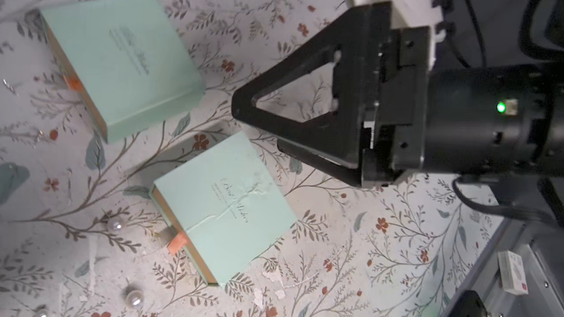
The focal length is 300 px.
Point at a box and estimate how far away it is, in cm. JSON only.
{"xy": [218, 199], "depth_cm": 23.8}
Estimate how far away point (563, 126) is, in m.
0.131
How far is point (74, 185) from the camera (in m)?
0.229
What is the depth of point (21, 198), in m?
0.212
